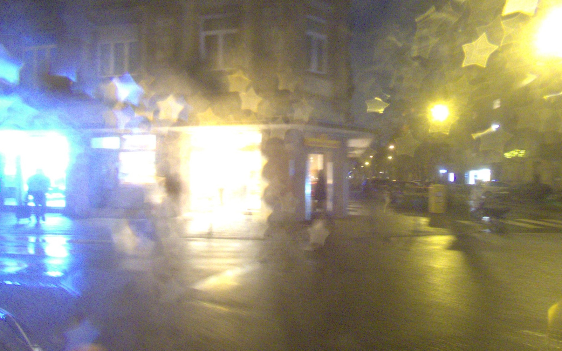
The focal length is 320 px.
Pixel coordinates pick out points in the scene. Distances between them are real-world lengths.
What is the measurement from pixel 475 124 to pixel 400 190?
26562mm

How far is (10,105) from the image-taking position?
12.3m

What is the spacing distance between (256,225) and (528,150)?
37.9m

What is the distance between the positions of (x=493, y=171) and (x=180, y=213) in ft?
145

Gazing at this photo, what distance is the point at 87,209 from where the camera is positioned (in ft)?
38.7

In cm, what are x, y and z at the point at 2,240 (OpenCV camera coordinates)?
(-666, 152, 745)

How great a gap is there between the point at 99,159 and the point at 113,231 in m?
4.29

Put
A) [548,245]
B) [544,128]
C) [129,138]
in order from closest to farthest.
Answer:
[548,245] → [129,138] → [544,128]

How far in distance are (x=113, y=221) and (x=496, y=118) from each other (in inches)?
1901

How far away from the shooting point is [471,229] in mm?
10440

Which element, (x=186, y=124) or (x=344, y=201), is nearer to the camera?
(x=186, y=124)

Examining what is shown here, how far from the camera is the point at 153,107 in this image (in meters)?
11.5

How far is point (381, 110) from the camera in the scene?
18019 mm

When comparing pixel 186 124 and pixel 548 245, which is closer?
pixel 548 245

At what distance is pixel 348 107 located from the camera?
12.3m

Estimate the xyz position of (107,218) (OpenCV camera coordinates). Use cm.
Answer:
(-629, 150, 1139)

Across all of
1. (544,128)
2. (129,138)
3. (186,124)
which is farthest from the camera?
(544,128)

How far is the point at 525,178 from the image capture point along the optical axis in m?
36.0

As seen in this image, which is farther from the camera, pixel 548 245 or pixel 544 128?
pixel 544 128

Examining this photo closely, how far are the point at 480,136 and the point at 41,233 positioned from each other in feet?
177

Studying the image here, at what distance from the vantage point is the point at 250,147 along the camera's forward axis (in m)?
11.2

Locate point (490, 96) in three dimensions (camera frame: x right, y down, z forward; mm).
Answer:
(9918, -3628, 15218)

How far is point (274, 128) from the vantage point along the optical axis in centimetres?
997
